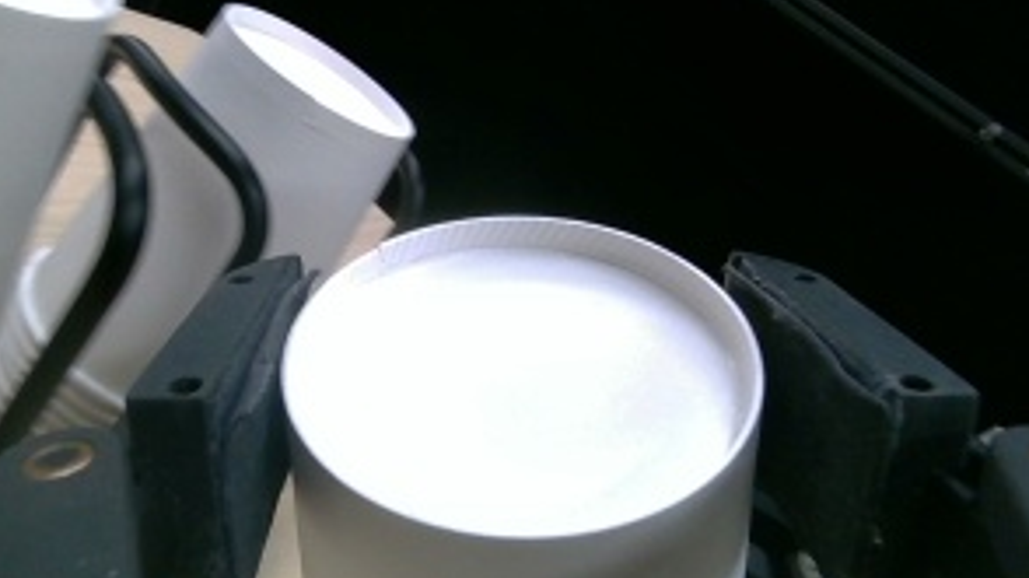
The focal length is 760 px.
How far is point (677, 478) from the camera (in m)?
0.075
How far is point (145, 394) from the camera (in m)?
0.071
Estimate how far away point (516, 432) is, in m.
0.082
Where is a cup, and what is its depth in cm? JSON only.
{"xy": [523, 422], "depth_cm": 8.3}
